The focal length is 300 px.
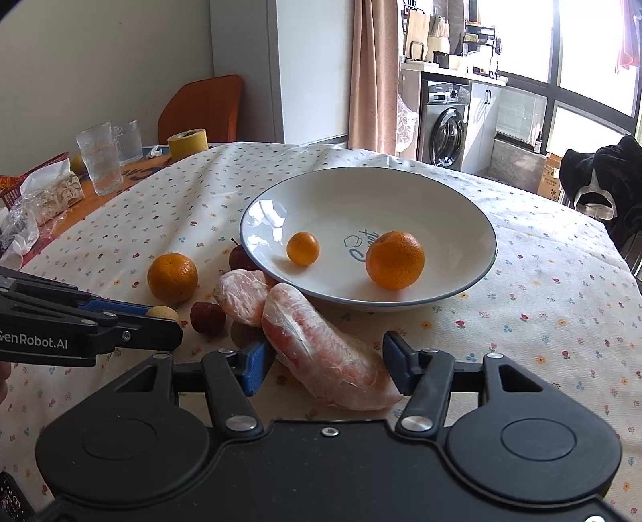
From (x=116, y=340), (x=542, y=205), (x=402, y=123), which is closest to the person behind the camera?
(x=116, y=340)

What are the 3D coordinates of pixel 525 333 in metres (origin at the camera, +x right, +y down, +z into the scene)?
(0.142, 0.050, 0.180)

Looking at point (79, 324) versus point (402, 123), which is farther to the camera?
point (402, 123)

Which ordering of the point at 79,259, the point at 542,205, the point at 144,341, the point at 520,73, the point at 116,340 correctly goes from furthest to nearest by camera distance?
the point at 520,73 → the point at 542,205 → the point at 79,259 → the point at 144,341 → the point at 116,340

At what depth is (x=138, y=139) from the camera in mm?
563

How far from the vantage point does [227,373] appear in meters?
0.08

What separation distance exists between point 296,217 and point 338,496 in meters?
0.26

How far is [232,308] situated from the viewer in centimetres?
13.1

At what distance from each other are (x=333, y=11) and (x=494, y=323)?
1.18 metres

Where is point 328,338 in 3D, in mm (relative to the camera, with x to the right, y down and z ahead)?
(-1, 33, 134)

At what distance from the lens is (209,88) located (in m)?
1.01

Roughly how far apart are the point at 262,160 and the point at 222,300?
0.39 metres

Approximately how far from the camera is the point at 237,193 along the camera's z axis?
0.36 m

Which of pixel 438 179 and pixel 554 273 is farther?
pixel 438 179

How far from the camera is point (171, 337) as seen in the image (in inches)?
6.17

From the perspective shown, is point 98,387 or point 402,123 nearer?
point 98,387

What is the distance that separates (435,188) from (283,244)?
16.2cm

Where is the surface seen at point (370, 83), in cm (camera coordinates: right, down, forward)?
(16.3, -73.5, 104.5)

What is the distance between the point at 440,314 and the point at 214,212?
9.94 inches

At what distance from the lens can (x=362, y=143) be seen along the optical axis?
1.20m

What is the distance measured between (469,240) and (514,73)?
2710 mm

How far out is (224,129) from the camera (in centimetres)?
96.7

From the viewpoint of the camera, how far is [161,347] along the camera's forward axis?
15.1 centimetres
